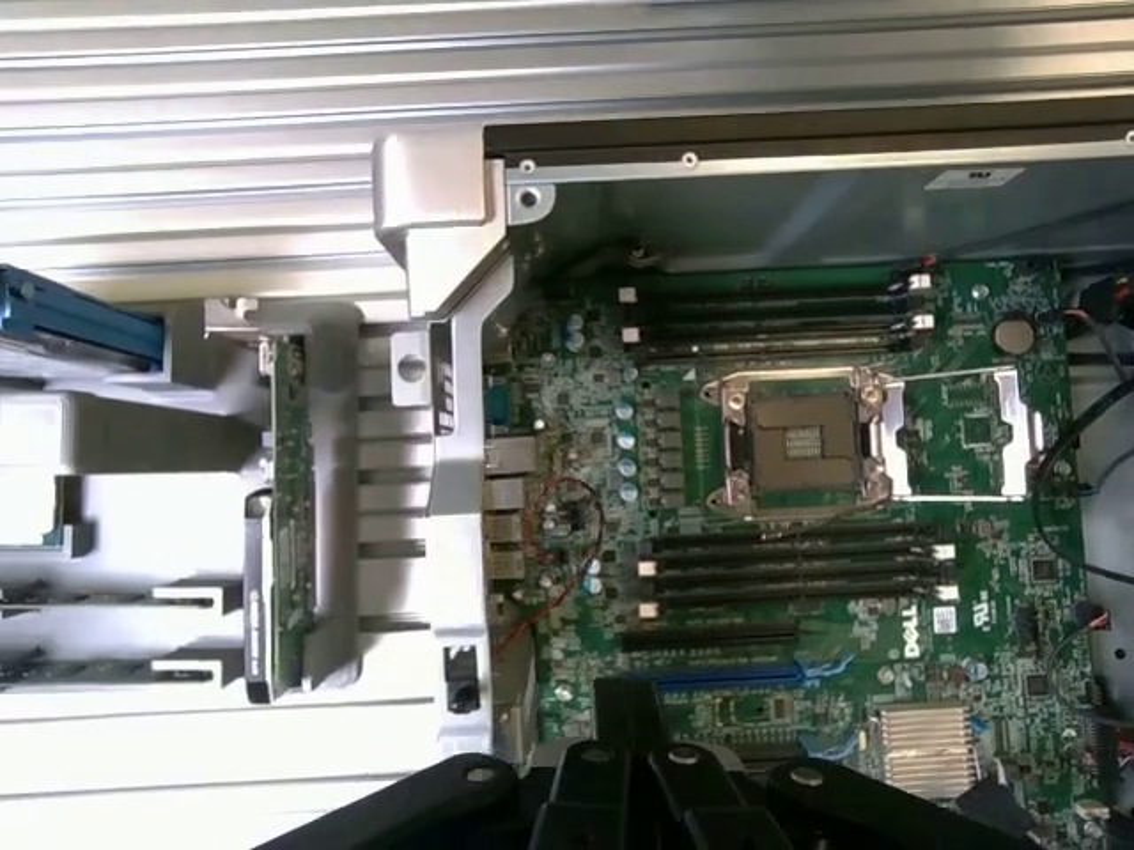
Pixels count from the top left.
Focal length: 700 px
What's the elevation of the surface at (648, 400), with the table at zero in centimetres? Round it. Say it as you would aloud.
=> two centimetres
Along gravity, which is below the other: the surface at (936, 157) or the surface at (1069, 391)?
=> the surface at (1069, 391)
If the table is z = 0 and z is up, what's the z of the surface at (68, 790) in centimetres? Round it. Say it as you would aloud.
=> zero centimetres
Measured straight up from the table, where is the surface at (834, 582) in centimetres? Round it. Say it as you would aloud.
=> two centimetres
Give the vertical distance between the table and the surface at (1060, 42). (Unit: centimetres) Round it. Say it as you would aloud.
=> zero centimetres
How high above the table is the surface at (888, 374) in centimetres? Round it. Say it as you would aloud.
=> two centimetres
